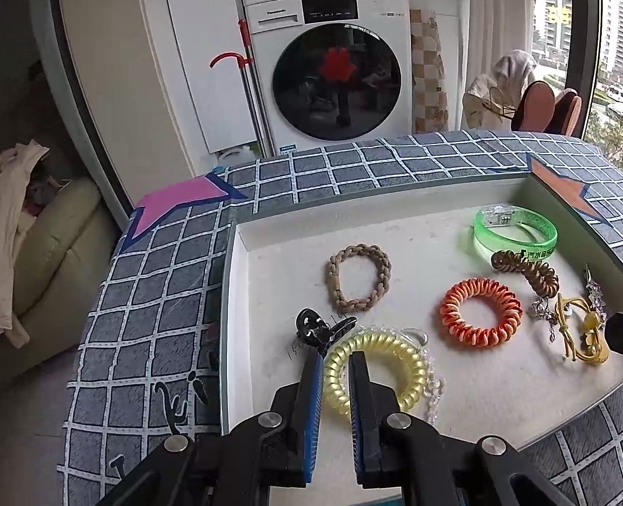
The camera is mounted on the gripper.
What's the range from the camera to the shallow white tray @ [274, 291]? No need to be exact. About 22 cm
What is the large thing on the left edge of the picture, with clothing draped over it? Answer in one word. Sofa
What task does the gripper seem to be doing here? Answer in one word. Grasping
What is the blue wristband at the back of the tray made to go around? The wristband is green, for a wrist.
Please compute the straight-line distance between the washing machine @ [333, 68] and the spot at [364, 119]. No need to be exact. About 25 cm
